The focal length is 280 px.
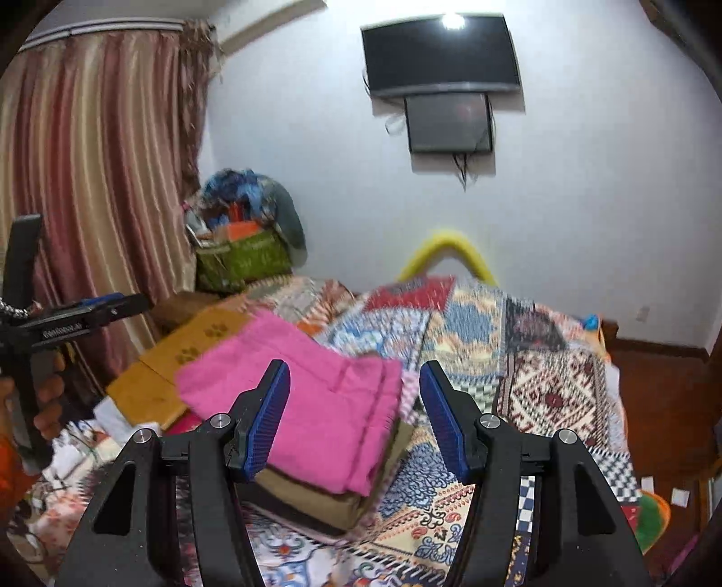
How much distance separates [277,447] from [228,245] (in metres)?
1.376

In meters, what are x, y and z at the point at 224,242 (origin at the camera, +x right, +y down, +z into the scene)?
(-0.711, -0.318, 1.407)

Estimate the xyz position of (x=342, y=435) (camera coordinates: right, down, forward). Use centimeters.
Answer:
(-1.0, 13.2, 25.1)

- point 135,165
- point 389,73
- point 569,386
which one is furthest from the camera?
point 135,165

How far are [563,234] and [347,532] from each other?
1.417m

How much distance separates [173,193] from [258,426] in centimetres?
188.1

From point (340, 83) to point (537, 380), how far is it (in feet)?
5.054

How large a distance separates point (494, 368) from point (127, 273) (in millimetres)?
1716

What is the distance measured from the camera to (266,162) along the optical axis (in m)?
1.561

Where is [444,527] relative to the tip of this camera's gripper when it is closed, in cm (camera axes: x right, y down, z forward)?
(9.5, 20.3, 8.1)

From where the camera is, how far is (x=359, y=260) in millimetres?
1604

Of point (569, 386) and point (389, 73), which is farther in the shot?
point (389, 73)

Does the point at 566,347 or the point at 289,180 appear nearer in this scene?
the point at 566,347

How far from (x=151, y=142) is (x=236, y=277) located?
3.530 feet

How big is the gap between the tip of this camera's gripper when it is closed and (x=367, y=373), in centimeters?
18.2

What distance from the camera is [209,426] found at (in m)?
0.071

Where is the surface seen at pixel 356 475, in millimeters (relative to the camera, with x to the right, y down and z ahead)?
(3, 157, 216)

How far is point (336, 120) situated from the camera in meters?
1.270

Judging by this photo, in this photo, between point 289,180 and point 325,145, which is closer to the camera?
point 325,145

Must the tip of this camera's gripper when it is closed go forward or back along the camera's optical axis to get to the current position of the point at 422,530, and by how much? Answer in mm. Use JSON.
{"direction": "forward", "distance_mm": 85}

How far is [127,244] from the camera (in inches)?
47.35

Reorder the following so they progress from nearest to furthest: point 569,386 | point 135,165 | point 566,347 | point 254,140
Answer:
point 569,386 → point 566,347 → point 135,165 → point 254,140

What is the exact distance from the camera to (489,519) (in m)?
0.041

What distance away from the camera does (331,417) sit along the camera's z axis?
0.885 ft

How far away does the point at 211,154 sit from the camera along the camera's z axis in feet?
5.620

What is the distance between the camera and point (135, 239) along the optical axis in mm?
1218

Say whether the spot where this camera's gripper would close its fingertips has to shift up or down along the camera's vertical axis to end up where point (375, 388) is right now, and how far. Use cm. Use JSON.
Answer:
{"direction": "down", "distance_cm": 5.7}
